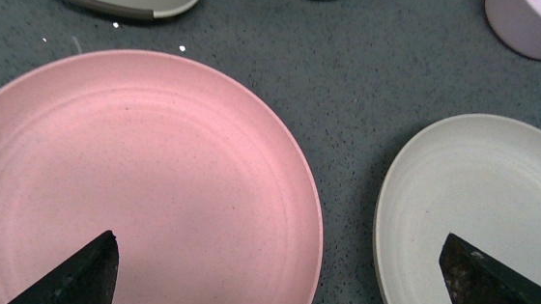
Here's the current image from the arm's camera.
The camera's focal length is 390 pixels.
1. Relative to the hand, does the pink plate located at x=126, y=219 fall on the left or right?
left
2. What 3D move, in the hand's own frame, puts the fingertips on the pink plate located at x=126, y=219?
left 81 mm, down 75 mm and forward 115 mm
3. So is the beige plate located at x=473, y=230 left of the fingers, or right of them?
right
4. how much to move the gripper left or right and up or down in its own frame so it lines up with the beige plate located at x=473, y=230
right 162 mm and down 107 mm
